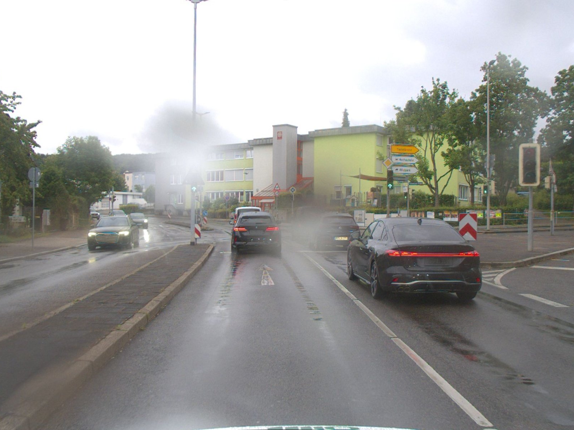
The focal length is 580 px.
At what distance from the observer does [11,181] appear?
38.9m

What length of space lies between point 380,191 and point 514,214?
1831cm

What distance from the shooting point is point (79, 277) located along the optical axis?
44.2ft

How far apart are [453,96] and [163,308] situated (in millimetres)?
51164

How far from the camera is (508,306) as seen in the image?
9.02m

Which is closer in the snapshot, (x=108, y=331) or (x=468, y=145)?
(x=108, y=331)

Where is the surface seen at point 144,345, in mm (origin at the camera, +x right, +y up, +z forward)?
(-1611, -1403, 6525)

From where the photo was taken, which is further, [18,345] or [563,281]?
[563,281]

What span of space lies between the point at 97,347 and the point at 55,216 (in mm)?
41633

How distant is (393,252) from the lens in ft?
32.0

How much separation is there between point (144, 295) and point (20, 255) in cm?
1331

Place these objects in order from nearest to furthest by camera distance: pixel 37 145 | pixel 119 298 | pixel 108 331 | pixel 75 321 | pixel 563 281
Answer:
1. pixel 108 331
2. pixel 75 321
3. pixel 119 298
4. pixel 563 281
5. pixel 37 145

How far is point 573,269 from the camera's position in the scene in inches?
587

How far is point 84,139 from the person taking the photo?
55608 millimetres

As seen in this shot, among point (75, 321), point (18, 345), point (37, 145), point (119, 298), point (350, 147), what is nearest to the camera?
point (18, 345)

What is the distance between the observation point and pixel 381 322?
26.3 ft

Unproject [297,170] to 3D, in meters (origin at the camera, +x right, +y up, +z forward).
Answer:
(1.46, 5.74, 78.36)

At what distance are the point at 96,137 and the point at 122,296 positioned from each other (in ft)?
169

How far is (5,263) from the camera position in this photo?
59.9 ft

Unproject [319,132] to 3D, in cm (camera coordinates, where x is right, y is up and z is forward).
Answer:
(424, 1012, 7456)

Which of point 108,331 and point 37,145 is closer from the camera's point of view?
point 108,331

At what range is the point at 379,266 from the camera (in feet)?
34.3

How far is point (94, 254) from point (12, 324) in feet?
46.9
